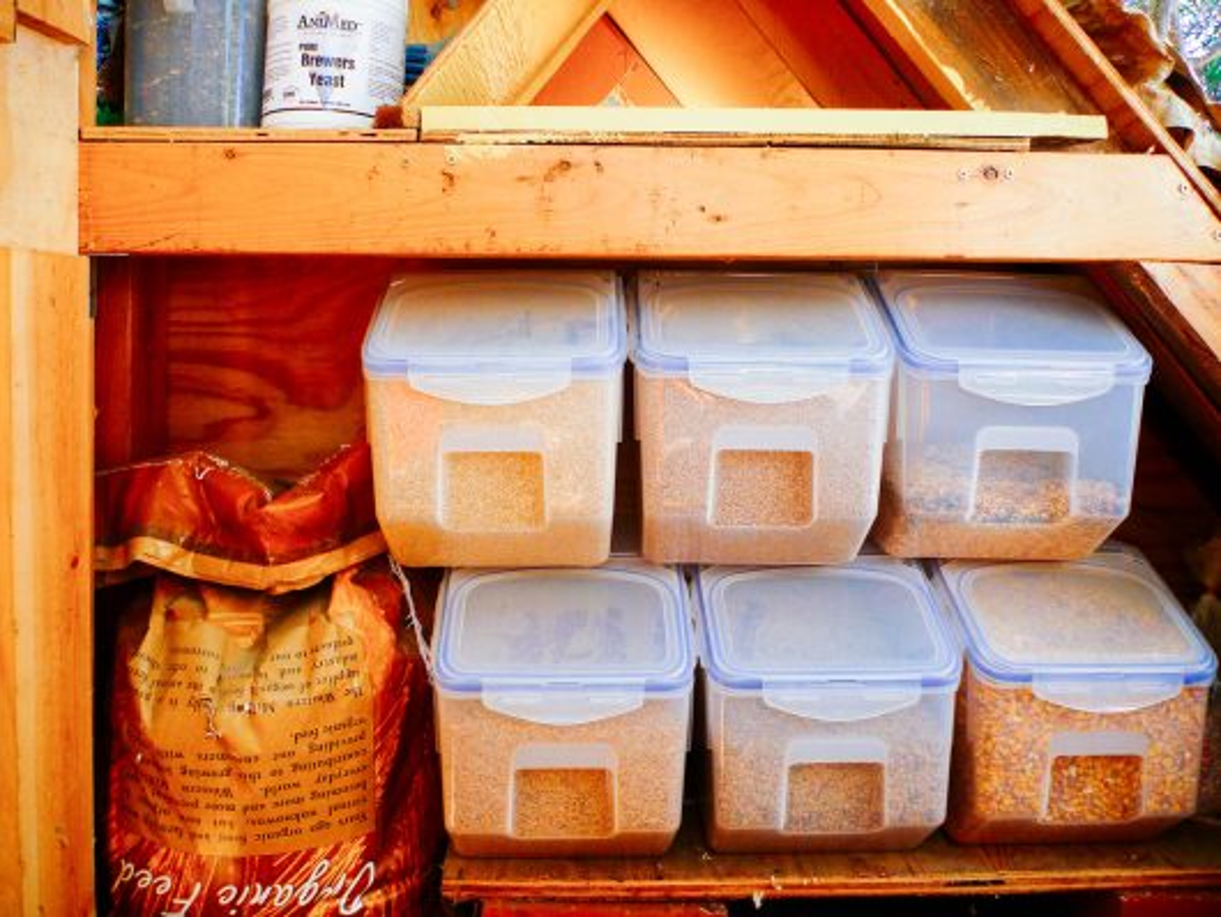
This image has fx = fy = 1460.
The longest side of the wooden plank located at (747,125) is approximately 0.59 m.
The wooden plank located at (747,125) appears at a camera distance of 1.26 m.
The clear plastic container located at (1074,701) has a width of 0.23 m.
